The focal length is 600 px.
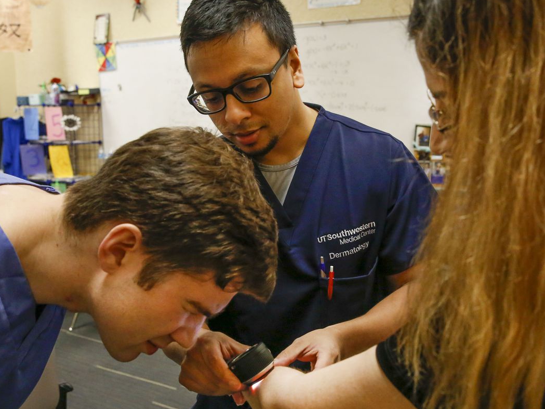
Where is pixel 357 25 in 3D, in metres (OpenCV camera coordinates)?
(0.55, -1.15, 3.91)

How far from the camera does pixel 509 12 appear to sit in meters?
0.61

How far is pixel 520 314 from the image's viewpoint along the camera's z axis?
0.57 m

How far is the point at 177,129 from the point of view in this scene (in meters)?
1.04

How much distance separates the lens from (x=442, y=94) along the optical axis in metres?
0.76

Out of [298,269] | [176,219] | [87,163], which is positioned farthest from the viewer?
[87,163]

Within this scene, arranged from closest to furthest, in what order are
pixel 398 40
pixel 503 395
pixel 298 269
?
pixel 503 395 < pixel 298 269 < pixel 398 40

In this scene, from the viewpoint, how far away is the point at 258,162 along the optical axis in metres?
1.35

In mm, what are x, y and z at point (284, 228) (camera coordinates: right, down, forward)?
(27, 52, 1285)

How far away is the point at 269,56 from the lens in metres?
1.31

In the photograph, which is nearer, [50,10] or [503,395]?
[503,395]

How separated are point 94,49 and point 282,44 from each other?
4.37 m

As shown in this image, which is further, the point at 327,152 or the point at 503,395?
the point at 327,152

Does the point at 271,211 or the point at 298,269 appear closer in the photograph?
the point at 271,211

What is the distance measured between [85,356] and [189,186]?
10.7ft

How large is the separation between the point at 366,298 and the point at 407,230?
174 mm

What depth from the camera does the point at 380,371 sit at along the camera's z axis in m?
0.64

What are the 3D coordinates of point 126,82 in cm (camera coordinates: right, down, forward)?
(-121, -100, 503)

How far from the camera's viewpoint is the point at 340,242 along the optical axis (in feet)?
4.15

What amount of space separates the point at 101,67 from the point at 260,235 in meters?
4.59

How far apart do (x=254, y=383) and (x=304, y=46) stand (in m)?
3.42

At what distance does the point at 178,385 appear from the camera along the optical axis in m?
3.41

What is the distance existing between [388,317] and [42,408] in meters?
1.22
